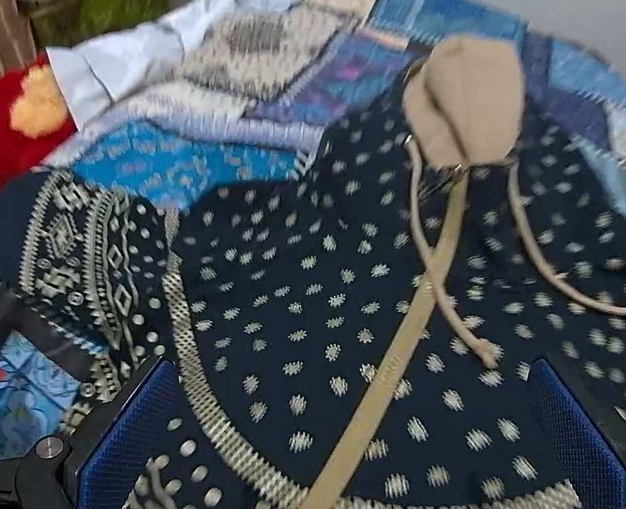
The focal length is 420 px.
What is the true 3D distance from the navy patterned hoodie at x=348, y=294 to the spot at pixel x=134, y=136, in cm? Around 33.7 centimeters.
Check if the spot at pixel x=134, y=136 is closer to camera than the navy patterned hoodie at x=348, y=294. no
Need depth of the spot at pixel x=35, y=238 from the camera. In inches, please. I'd estimate 13.3 inches.
